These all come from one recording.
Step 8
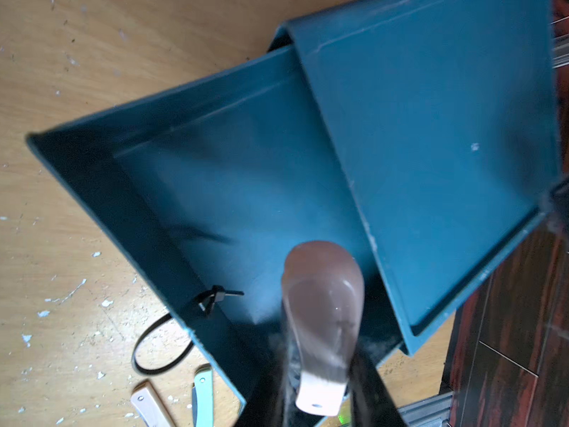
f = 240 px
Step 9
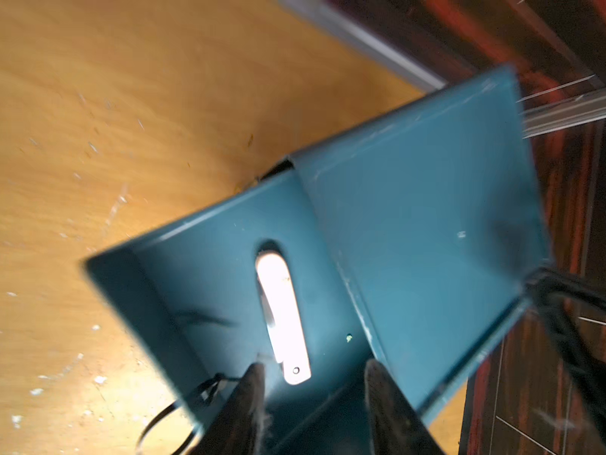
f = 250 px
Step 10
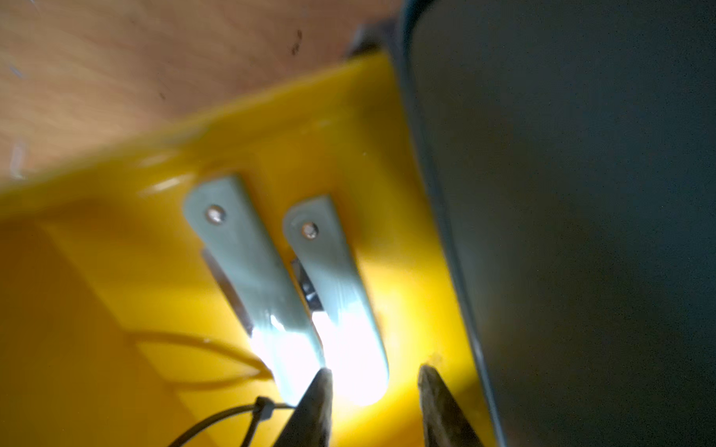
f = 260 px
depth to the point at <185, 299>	11.4cm
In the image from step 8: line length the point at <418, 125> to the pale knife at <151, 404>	40.9cm
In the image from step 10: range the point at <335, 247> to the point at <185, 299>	6.6cm
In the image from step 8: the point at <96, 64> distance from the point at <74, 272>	20.0cm
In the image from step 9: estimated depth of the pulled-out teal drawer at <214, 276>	17.8cm
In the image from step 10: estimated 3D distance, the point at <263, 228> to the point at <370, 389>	9.4cm
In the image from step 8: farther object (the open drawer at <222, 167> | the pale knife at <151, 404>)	The pale knife
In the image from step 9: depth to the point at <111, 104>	27.9cm
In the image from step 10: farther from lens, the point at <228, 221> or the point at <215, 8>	The point at <215, 8>
